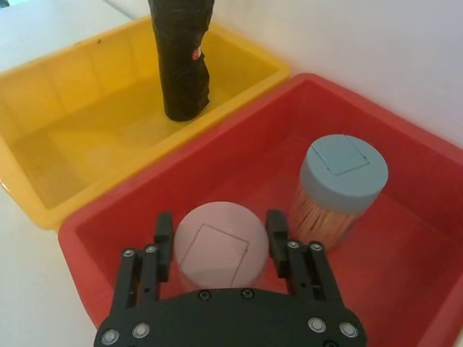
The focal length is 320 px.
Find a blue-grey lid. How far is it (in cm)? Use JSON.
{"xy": [344, 173], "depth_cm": 18.9}
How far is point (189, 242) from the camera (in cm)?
16.1
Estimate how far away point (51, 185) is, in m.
0.31
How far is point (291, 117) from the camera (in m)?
0.31
